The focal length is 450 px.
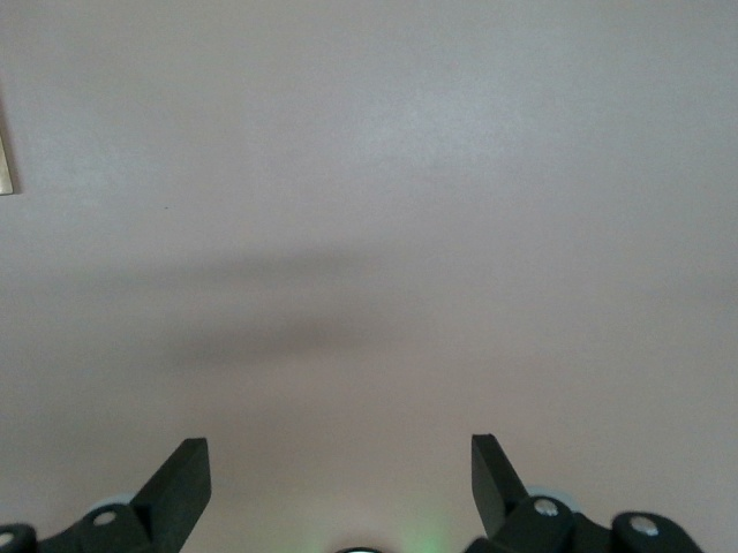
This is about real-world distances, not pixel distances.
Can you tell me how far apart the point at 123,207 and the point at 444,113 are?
41.0 cm

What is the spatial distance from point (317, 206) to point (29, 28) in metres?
0.384

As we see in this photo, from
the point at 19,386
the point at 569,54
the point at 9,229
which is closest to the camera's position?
the point at 569,54

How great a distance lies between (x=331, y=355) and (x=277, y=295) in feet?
0.349

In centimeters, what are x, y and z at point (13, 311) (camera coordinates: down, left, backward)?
(4.4, 46.9, -57.7)

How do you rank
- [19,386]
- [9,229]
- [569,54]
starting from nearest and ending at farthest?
[569,54]
[9,229]
[19,386]

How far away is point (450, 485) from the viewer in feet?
2.074

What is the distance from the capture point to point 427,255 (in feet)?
1.851

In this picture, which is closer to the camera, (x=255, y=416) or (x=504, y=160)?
(x=504, y=160)

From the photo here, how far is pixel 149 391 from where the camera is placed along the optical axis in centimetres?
60.2

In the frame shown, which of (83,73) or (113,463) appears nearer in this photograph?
(83,73)

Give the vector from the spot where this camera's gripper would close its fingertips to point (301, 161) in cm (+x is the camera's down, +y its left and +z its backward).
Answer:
(-20.1, 7.4, -37.6)

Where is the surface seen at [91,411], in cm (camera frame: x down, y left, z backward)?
(18.4, 38.5, -60.8)

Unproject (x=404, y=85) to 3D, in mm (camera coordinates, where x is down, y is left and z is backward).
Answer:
(-226, -38, -522)

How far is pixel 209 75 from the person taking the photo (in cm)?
52.0

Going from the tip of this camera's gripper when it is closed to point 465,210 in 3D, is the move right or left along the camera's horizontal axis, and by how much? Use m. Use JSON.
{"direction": "right", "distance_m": 0.126}

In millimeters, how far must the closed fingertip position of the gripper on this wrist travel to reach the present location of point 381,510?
552

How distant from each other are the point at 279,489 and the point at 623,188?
2.002 feet

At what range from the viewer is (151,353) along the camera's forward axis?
0.591m

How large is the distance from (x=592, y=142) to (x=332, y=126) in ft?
1.028

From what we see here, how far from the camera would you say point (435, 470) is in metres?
0.627

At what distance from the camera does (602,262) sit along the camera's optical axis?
22.28 inches

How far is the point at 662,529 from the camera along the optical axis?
3.65 inches

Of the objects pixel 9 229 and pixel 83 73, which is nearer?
pixel 83 73

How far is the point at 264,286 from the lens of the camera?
0.572 meters

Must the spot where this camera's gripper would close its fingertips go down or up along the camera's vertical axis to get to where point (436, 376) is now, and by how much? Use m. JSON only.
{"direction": "down", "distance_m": 0.071}

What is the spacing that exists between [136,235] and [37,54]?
0.757 ft
